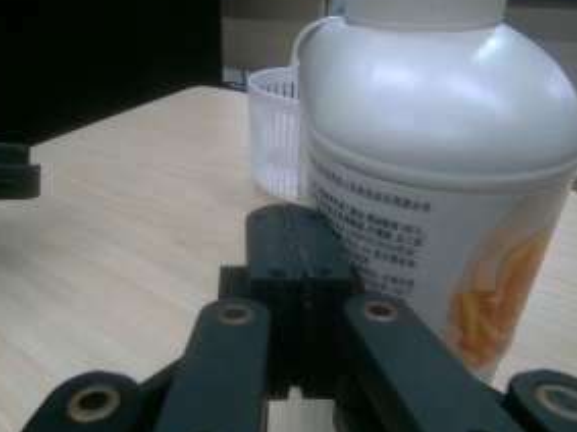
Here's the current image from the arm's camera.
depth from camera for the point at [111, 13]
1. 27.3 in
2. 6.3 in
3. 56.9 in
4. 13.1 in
3
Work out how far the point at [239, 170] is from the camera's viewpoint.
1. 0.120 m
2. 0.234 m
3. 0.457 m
3
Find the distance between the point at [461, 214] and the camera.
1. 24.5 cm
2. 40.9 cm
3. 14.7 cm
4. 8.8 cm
4
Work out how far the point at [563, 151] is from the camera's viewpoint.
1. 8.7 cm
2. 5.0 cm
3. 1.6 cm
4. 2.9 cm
1
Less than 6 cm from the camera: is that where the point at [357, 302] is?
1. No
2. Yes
1
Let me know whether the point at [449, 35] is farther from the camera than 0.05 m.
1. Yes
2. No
1
